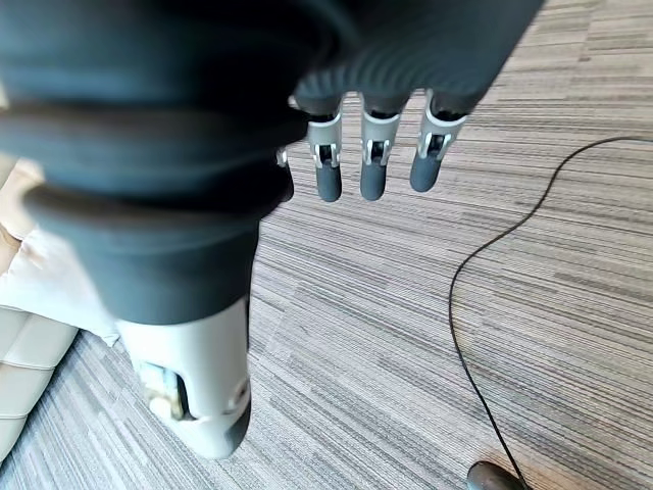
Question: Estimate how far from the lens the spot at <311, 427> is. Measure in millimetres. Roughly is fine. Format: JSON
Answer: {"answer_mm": 712}

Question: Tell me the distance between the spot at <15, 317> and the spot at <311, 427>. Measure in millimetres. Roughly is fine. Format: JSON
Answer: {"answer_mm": 1093}

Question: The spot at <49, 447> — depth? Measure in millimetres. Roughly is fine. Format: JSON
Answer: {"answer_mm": 1123}

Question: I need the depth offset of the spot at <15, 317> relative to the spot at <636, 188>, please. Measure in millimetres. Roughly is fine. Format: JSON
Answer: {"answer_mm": 520}

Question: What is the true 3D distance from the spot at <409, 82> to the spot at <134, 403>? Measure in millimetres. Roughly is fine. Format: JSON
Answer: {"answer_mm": 1212}

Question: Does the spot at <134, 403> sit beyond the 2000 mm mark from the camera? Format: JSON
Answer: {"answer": false}

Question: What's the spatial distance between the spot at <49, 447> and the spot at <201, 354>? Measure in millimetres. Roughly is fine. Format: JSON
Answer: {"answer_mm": 1539}

